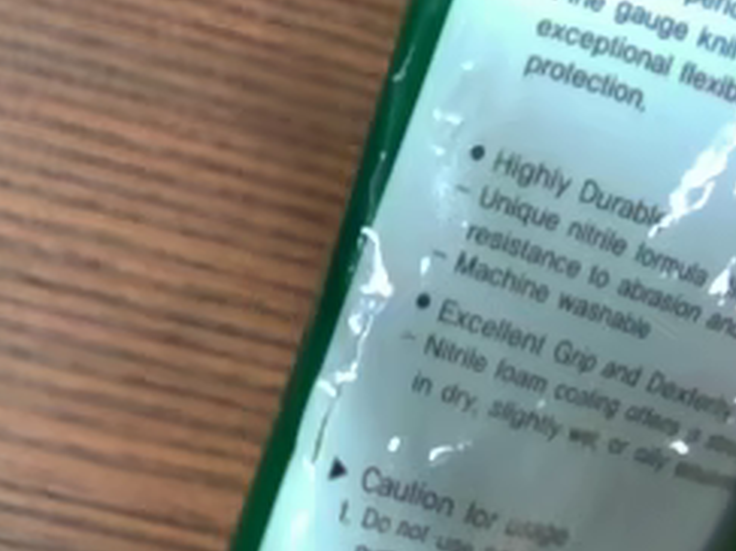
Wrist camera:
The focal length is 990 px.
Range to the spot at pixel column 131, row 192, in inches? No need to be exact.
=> 4 inches
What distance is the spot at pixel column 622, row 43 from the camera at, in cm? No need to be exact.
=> 10 centimeters
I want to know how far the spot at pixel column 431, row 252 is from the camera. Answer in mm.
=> 98 millimeters
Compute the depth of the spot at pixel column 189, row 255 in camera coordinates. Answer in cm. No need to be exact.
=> 11 centimeters
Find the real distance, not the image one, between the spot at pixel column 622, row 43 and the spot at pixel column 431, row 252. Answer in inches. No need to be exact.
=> 1 inch
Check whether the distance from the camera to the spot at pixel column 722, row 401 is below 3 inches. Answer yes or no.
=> no
